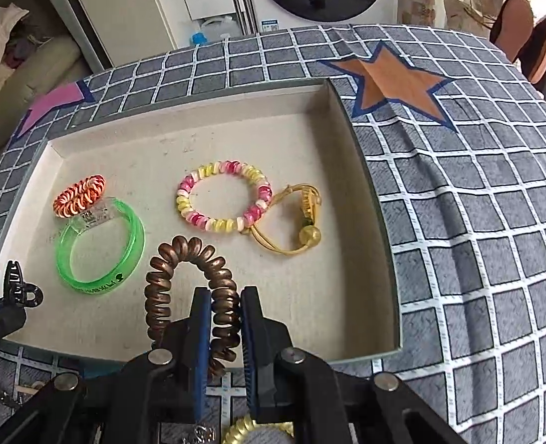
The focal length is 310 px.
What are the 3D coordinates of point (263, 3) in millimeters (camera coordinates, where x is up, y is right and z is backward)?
(842, -2, -970)

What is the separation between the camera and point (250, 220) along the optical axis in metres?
0.194

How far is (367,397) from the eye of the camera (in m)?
0.066

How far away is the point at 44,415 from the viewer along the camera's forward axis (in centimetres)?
4.4

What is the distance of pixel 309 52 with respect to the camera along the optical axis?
1.062ft

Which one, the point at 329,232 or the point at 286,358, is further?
the point at 329,232

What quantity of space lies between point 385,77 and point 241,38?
0.199 m

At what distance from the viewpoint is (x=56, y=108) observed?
35.0cm

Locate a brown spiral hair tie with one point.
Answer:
(181, 264)

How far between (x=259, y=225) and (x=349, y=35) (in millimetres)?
300

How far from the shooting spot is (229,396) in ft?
0.500

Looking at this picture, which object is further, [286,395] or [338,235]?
[338,235]

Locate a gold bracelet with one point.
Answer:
[296, 220]

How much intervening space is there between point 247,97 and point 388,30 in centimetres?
25.6

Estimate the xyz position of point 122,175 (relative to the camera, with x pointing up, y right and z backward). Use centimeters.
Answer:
(4.2, -13.1, -24.5)

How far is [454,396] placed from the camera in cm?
13.2

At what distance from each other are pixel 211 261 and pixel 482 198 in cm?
21.2

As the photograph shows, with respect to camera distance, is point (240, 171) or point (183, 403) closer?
point (183, 403)

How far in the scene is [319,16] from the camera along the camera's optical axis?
1.017 meters
